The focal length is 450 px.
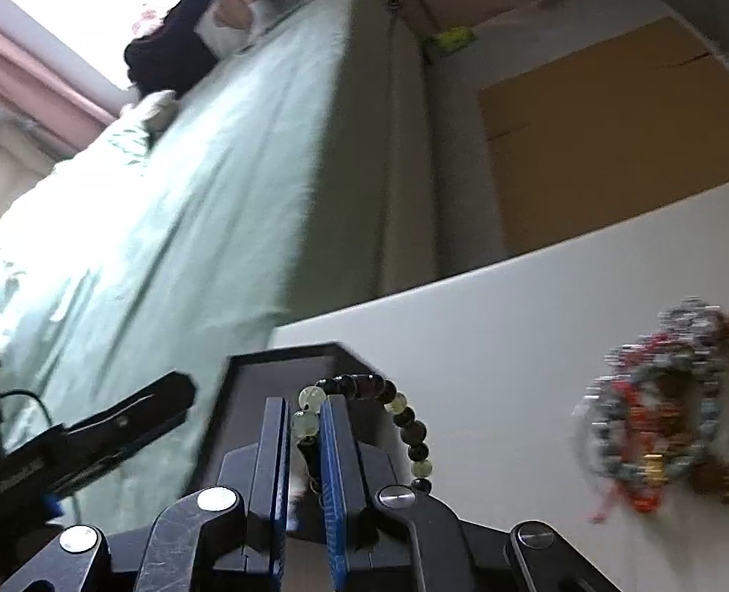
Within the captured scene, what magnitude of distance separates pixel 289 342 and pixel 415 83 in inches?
37.19

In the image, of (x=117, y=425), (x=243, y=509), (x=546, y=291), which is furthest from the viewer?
(x=546, y=291)

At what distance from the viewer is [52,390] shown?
2.429 feet

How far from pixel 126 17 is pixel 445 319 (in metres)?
2.292

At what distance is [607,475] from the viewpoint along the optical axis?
18.0 cm

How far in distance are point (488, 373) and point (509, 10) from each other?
1469 mm

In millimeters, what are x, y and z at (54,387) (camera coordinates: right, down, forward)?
(-614, 187, 738)

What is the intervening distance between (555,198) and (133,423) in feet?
2.797

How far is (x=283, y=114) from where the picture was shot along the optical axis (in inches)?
28.06

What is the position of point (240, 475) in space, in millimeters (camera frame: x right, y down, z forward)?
(-25, 38, 86)

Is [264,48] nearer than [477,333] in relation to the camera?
No

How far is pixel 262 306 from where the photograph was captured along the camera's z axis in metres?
0.430

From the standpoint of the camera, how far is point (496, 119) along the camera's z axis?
3.474 ft

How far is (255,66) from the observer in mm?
1089

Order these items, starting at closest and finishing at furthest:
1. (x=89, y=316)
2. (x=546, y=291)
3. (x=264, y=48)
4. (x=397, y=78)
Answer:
(x=546, y=291), (x=89, y=316), (x=397, y=78), (x=264, y=48)

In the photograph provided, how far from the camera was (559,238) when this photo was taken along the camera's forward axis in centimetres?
77.7

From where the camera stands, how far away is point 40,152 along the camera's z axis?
1.878m

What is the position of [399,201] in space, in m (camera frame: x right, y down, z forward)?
(0.059, -0.153, 0.729)

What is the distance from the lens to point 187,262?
23.85 inches

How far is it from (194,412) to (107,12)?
2189mm

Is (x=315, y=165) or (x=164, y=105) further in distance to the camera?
(x=164, y=105)

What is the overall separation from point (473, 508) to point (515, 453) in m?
0.035
